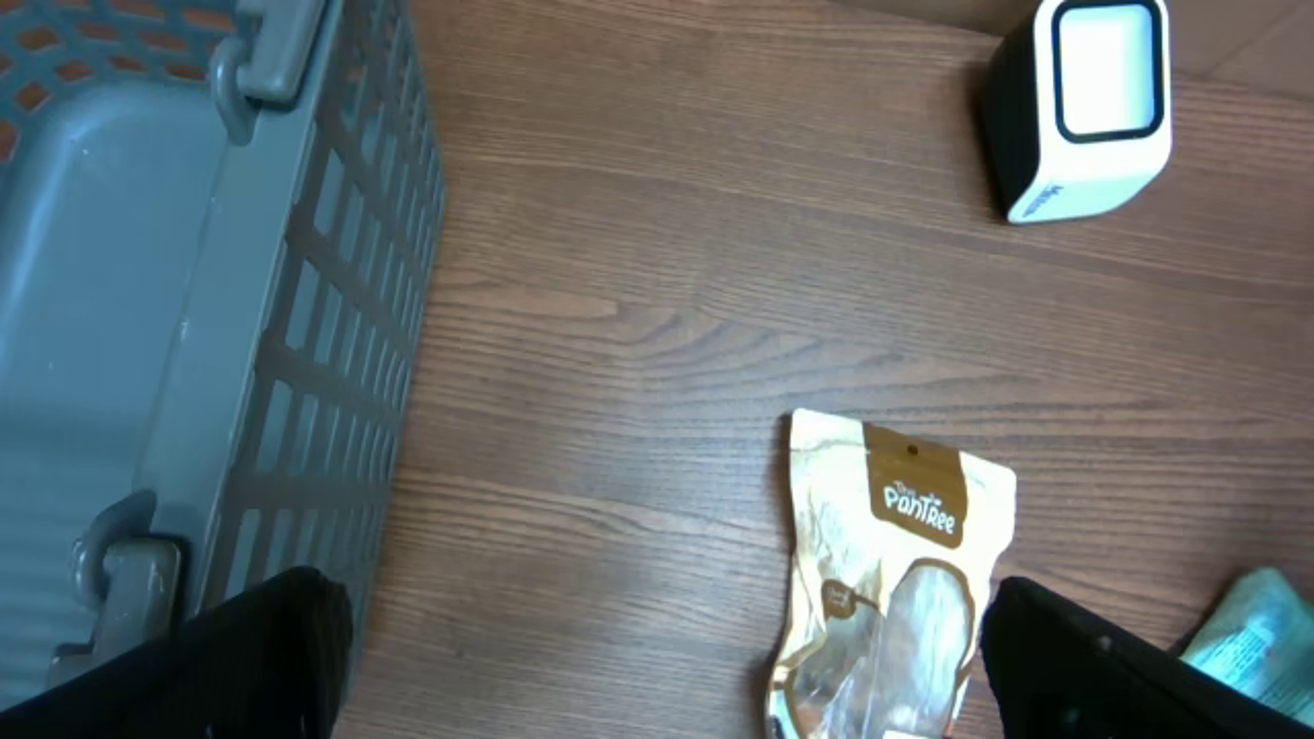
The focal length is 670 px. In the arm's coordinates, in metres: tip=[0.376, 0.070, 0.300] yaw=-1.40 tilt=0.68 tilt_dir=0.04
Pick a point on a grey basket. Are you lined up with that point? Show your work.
Grey basket: at (208, 321)
Where the gripper would land if lowered vertically: (605, 542)
Offset right in the picture ~ -0.097 m
Offset up in the picture ~ 0.056 m
Picture right, in the arm's axes = (cos(yaw), sin(yaw)) = (cos(-1.40), sin(-1.40)) = (0.170, -0.985)
Picture up, in the arm's axes = (-sin(yaw), cos(yaw)) = (0.985, 0.170)
Move = offset right * picture right + offset up * picture up = -0.097 * (0.170, -0.985) + 0.056 * (0.985, 0.170) = (0.039, 0.105) m
Goal = tip + move = (0.376, 0.070) + (0.039, 0.105) = (0.415, 0.175) m
Length of the move = sqrt(0.039**2 + 0.105**2) = 0.112 m
Lined up (within 0.02 m)? 0.112 >= 0.02, so no
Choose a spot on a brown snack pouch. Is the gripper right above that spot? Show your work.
Brown snack pouch: at (906, 503)
Where the gripper would land if lowered vertically: (605, 542)
Offset right in the picture ~ 0.166 m
Offset up in the picture ~ 0.022 m
Picture right, in the arm's axes = (cos(yaw), sin(yaw)) = (cos(-1.40), sin(-1.40)) = (0.170, -0.985)
Picture up, in the arm's axes = (-sin(yaw), cos(yaw)) = (0.985, 0.170)
Move = offset right * picture right + offset up * picture up = 0.166 * (0.170, -0.985) + 0.022 * (0.985, 0.170) = (0.050, -0.160) m
Goal = tip + move = (0.376, 0.070) + (0.050, -0.160) = (0.426, -0.090) m
Length of the move = sqrt(0.050**2 + (-0.160)**2) = 0.168 m
Lined up (within 0.02 m)? 0.168 >= 0.02, so no
